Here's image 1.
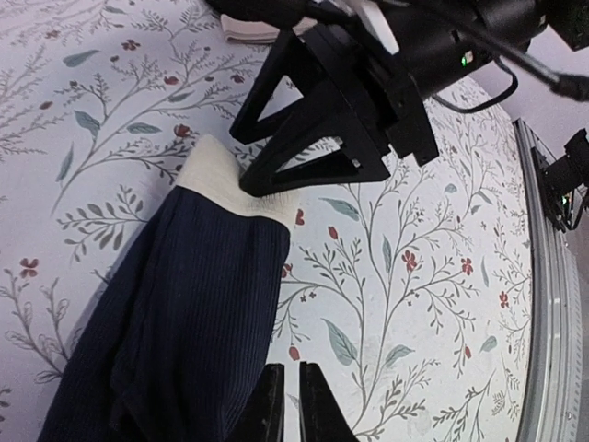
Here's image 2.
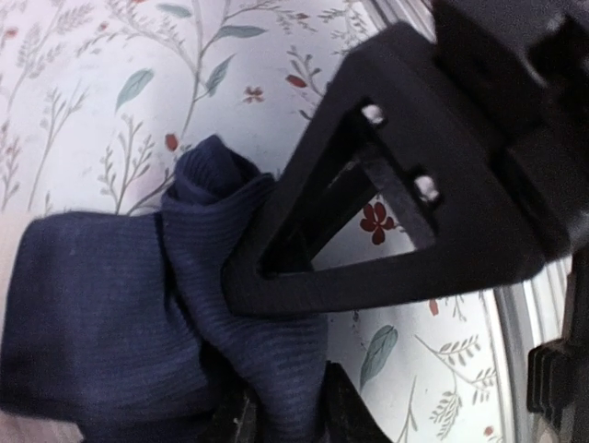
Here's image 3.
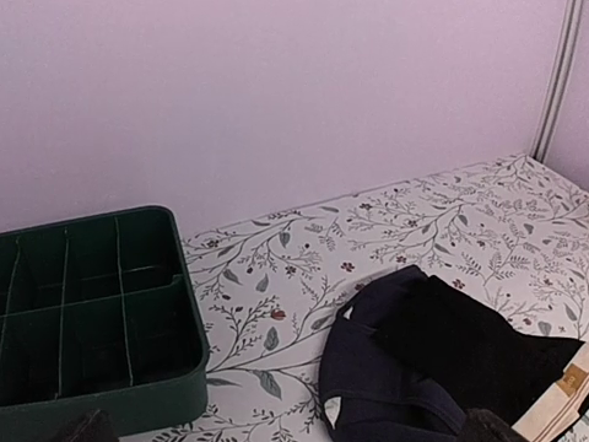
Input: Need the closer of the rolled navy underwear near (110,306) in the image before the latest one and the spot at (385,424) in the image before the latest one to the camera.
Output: the rolled navy underwear near (110,306) in the image before the latest one
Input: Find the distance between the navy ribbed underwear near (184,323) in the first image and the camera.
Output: roughly 0.126 m
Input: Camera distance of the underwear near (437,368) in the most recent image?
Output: roughly 0.354 m
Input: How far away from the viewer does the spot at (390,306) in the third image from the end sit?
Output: roughly 0.197 m
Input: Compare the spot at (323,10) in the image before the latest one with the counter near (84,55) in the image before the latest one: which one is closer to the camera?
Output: the counter near (84,55) in the image before the latest one
